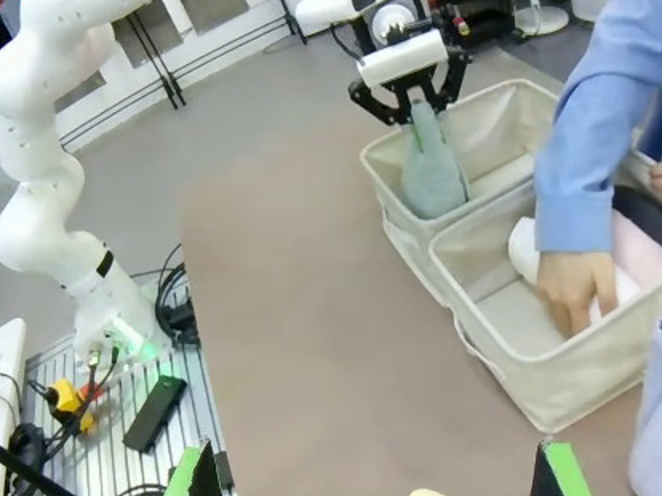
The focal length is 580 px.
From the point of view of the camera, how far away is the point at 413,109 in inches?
23.32

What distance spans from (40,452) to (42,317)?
2010 mm

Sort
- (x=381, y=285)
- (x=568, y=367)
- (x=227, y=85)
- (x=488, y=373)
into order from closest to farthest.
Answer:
1. (x=568, y=367)
2. (x=488, y=373)
3. (x=381, y=285)
4. (x=227, y=85)

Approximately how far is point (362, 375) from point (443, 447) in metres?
0.151

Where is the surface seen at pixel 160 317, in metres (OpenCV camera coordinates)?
(-0.339, 0.134, 1.117)

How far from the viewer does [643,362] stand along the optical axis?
0.534 m

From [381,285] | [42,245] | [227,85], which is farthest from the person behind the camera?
[227,85]

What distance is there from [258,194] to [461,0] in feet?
7.960

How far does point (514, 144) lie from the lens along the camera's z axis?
87.3 cm

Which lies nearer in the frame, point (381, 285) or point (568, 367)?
point (568, 367)

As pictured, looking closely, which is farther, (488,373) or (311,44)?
(311,44)

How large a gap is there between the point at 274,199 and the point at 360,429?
529 mm

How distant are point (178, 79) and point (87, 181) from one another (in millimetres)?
1096

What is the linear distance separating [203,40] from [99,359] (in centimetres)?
365.2

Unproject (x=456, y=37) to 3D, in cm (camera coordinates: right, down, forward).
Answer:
(69.3, -120.2, 310.5)

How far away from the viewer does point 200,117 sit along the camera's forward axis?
12.421 feet

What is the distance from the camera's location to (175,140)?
3684mm

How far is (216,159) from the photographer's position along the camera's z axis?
3223 mm

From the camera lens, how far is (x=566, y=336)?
59.7cm

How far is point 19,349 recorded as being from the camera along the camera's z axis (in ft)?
3.958

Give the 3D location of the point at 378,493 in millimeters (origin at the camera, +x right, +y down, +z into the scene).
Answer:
(49, 260, 579)

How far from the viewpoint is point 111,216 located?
10.443ft

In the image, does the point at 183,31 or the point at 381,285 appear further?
the point at 183,31
